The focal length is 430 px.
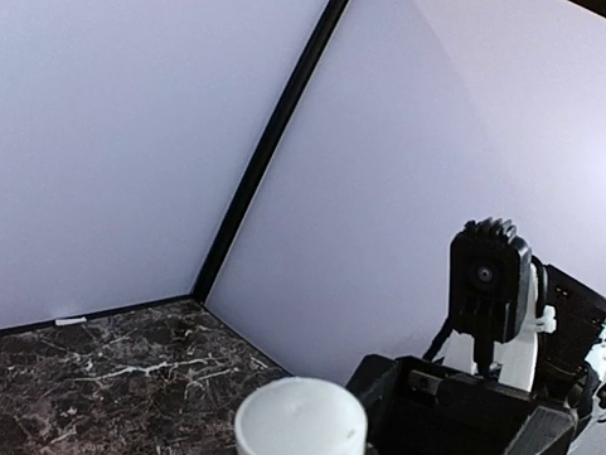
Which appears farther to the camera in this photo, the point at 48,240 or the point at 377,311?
the point at 377,311

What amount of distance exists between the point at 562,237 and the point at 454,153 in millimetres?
261

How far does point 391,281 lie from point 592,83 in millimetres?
558

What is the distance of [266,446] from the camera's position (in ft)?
0.198

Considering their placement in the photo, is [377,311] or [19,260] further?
[377,311]

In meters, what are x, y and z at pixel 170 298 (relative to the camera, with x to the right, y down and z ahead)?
(-0.291, 0.155, 0.915)

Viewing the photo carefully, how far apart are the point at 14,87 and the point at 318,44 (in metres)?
0.650

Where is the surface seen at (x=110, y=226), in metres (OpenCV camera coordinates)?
(-0.331, -0.003, 0.693)

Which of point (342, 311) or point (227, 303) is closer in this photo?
point (342, 311)

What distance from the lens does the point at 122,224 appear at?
720 mm

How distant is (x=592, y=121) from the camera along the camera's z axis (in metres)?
0.663

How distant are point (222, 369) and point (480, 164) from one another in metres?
0.613

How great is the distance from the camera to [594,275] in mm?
665

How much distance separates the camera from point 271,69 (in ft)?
2.805

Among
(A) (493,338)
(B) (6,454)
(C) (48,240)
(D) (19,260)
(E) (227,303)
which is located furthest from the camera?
(E) (227,303)

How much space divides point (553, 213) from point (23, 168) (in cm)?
86.2

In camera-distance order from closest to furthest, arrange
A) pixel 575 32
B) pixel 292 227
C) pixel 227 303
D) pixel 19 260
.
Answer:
pixel 19 260, pixel 575 32, pixel 292 227, pixel 227 303

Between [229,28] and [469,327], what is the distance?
671 mm

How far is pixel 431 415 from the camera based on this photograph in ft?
0.648

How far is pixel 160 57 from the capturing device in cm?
60.7

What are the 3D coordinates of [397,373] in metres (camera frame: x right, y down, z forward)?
(0.048, 0.074, 0.208)

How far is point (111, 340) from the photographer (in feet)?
2.195

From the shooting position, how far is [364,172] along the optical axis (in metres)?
0.866
